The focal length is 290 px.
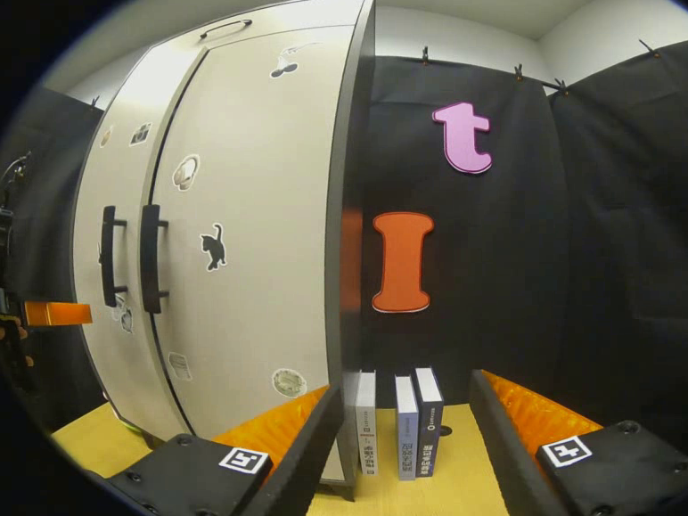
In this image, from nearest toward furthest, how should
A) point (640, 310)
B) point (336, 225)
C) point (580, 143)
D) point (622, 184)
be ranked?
point (336, 225) → point (640, 310) → point (622, 184) → point (580, 143)

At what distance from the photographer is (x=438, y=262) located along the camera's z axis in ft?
2.420

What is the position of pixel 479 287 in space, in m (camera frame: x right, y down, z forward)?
(0.372, 0.094, 0.722)

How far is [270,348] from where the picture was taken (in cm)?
30.5

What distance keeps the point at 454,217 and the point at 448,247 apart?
9.8 centimetres

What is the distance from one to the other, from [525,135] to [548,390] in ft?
3.230

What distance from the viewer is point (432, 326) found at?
741 millimetres

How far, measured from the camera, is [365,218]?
29.81 inches

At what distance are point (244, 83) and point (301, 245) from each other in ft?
0.882

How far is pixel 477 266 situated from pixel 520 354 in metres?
0.353

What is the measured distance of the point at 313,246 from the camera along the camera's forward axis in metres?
0.296

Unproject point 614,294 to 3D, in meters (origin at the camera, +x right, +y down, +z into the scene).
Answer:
(0.745, 0.117, 0.521)

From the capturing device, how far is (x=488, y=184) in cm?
71.5

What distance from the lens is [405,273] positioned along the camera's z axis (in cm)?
74.4

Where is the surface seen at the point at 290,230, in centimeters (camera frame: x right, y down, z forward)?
(-5.7, -3.3, 29.7)

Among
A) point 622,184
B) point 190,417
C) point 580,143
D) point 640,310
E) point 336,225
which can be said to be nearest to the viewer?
point 336,225

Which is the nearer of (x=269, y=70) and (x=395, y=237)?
(x=269, y=70)

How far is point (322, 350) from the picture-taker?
0.985ft

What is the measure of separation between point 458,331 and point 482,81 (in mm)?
937

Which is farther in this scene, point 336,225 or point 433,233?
point 433,233

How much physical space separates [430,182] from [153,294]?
71.2 centimetres

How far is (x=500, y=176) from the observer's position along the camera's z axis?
2.328 feet
